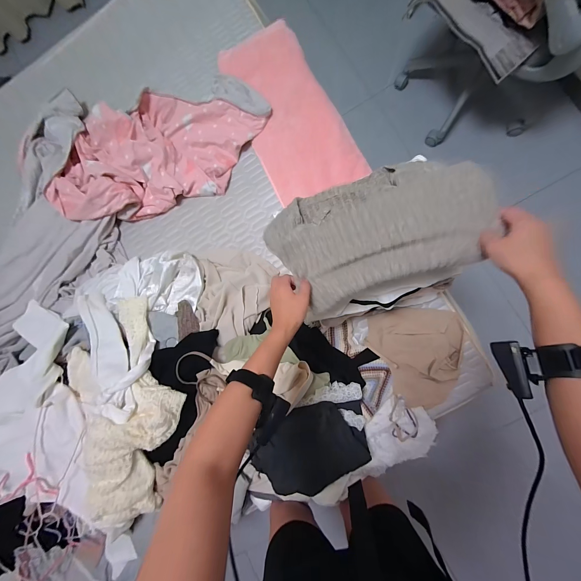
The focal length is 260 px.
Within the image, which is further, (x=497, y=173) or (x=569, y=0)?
(x=497, y=173)

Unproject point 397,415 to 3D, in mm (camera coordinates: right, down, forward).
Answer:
(286, 335, 694)

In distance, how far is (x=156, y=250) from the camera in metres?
0.844

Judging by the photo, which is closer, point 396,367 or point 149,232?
point 396,367

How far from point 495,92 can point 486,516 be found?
1.728m

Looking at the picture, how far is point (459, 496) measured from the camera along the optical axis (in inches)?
44.69

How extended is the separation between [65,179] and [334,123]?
88.4 cm

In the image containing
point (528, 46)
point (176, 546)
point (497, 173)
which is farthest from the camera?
point (497, 173)

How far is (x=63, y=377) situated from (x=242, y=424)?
78.2 cm

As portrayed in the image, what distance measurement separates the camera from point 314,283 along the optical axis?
481 millimetres

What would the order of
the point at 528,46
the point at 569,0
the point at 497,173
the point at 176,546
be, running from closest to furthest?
the point at 176,546 → the point at 569,0 → the point at 528,46 → the point at 497,173

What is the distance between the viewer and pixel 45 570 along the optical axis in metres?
0.793

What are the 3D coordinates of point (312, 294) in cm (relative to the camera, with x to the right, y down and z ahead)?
(4.1, 0.7, 48.3)

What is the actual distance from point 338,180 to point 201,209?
18.15 inches

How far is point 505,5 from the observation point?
0.710 m

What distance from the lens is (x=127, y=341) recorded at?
2.477 feet

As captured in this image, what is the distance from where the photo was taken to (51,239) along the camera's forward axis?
0.903m

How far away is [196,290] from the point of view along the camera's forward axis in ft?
2.593

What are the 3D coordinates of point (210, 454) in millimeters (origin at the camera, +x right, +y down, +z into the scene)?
(-90, 185, 292)

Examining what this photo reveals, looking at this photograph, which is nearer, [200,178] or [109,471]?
[109,471]

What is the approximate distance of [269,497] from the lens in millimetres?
713

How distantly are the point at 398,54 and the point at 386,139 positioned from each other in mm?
362

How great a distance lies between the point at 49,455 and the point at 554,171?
2.171 meters
